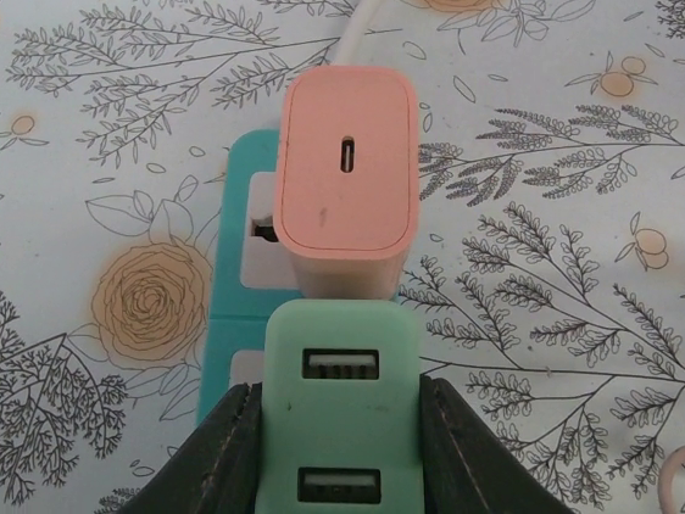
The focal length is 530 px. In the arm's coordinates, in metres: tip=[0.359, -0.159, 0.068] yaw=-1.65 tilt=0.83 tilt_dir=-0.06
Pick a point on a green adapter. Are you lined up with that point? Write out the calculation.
Green adapter: at (341, 459)
Where the gripper would land if it went straight down: (337, 410)
Gap right in the image ≈ 0.001 m
Gap up in the image ≈ -0.007 m
Image right, in the arm's axes = (cos(yaw), sin(yaw)) = (cos(-1.65), sin(-1.65)) = (-0.079, -0.997)
Image up, in the arm's axes = (-sin(yaw), cos(yaw)) = (0.997, -0.079)
Move = gap right * image right + gap up * image up = 0.001 * (-0.079, -0.997) + (-0.007) * (0.997, -0.079) = (-0.007, 0.000) m
Target = tip + move = (0.359, -0.159) + (-0.007, 0.000) = (0.352, -0.159) m
Length of the move = sqrt((-0.007)^2 + 0.000^2) = 0.007 m
Lined up (within 0.02 m)? 0.007 < 0.02, so yes
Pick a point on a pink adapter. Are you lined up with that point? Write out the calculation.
Pink adapter: at (345, 218)
Where the gripper would land if it went straight down: (337, 410)
Gap right in the image ≈ 0.002 m
Gap up in the image ≈ 0.033 m
Image right, in the arm's axes = (cos(yaw), sin(yaw)) = (cos(-1.65), sin(-1.65)) = (-0.079, -0.997)
Image up, in the arm's axes = (-sin(yaw), cos(yaw)) = (0.997, -0.079)
Move = gap right * image right + gap up * image up = 0.002 * (-0.079, -0.997) + 0.033 * (0.997, -0.079) = (0.033, -0.005) m
Target = tip + move = (0.359, -0.159) + (0.033, -0.005) = (0.392, -0.164) m
Length of the move = sqrt(0.033^2 + (-0.005)^2) = 0.033 m
Lined up (within 0.02 m)? 0.033 >= 0.02, so no
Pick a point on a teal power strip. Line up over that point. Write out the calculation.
Teal power strip: at (244, 306)
Where the gripper would land if it went straight down: (337, 410)
Gap right in the image ≈ -0.024 m
Gap up in the image ≈ 0.027 m
Image right, in the arm's axes = (cos(yaw), sin(yaw)) = (cos(-1.65), sin(-1.65)) = (-0.079, -0.997)
Image up, in the arm's axes = (-sin(yaw), cos(yaw)) = (0.997, -0.079)
Move = gap right * image right + gap up * image up = -0.024 * (-0.079, -0.997) + 0.027 * (0.997, -0.079) = (0.029, 0.022) m
Target = tip + move = (0.359, -0.159) + (0.029, 0.022) = (0.388, -0.137) m
Length of the move = sqrt(0.029^2 + 0.022^2) = 0.036 m
Lined up before the move (within 0.02 m)? 0.036 >= 0.02, so no
